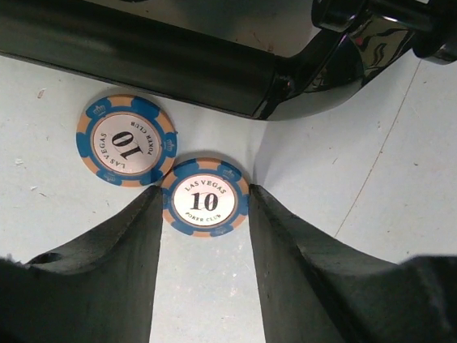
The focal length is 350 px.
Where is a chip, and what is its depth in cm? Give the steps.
Pixel: (125, 129)
Edges: (76, 141), (176, 141)
Size in the image = 176 − 76 = 100 px
True size ≈ 4.0 cm
Depth = focal length × true size / size in the image = 350 × 4.0 / 100 = 14.0 cm
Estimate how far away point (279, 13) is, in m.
0.118
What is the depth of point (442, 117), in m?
0.133
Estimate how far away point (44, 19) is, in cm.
9.8
